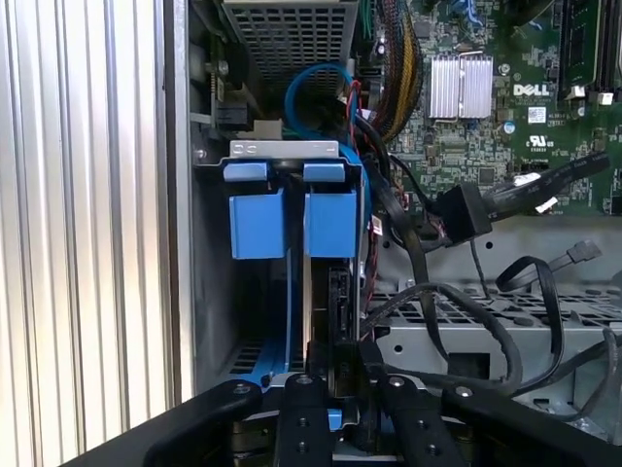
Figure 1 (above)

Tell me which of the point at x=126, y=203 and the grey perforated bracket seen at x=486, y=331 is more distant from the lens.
point at x=126, y=203
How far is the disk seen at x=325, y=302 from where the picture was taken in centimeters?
16.6
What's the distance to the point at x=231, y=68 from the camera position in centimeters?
17.7
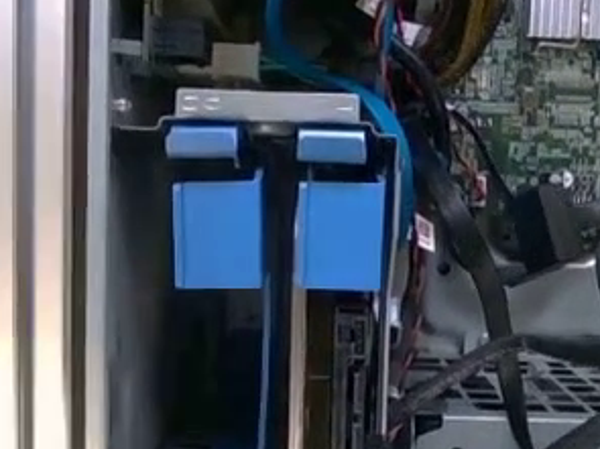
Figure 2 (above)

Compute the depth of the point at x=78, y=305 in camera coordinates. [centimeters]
18.5
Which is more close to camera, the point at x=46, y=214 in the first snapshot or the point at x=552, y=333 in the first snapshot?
point at x=552, y=333 in the first snapshot
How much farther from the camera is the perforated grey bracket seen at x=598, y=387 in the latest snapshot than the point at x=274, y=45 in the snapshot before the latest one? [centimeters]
11.2
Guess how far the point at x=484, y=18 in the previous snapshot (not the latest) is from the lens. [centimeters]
27.4
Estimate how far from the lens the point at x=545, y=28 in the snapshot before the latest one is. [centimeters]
27.4
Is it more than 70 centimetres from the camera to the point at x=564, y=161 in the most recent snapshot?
no
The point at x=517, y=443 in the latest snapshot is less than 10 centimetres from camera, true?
no
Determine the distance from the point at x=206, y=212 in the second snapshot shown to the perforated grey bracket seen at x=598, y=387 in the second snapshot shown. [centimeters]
17.5
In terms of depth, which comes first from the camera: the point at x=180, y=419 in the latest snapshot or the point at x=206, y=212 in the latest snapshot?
point at x=206, y=212 in the latest snapshot
